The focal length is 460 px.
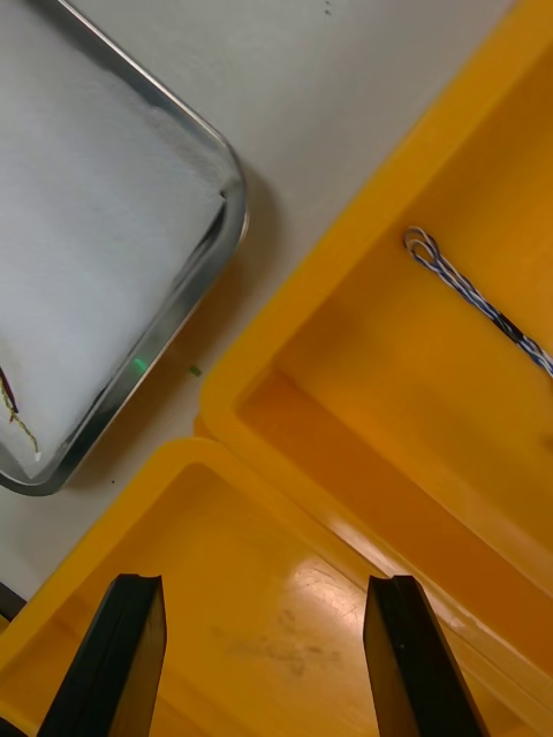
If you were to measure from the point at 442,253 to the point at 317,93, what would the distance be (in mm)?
96

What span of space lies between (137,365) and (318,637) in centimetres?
23.4

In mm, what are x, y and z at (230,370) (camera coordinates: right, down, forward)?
(-15, 1, 194)

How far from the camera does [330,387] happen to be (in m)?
0.257

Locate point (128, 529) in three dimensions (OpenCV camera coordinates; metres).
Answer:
(-0.073, 0.085, 0.239)

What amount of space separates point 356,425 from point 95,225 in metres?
0.183

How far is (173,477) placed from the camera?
0.221 meters

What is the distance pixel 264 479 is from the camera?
0.688 feet

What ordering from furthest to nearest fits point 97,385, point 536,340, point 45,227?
point 97,385 > point 45,227 > point 536,340

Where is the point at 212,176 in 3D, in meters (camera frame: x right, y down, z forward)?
(-0.027, -0.095, 0.226)

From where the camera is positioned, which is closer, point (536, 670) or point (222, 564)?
point (536, 670)

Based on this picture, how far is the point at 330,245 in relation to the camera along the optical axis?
16.7 cm

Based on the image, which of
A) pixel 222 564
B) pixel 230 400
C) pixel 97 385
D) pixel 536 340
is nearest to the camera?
pixel 230 400

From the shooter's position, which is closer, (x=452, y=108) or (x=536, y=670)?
(x=452, y=108)

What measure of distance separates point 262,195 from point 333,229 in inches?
3.15

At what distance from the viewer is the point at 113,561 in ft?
1.120

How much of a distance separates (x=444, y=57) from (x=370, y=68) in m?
0.031

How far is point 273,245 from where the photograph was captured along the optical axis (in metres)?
0.239

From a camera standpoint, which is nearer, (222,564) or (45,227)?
(45,227)

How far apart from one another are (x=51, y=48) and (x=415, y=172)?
197 mm

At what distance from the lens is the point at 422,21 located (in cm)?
19.3

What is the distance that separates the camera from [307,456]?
0.217 meters

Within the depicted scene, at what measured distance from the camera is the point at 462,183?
0.209m
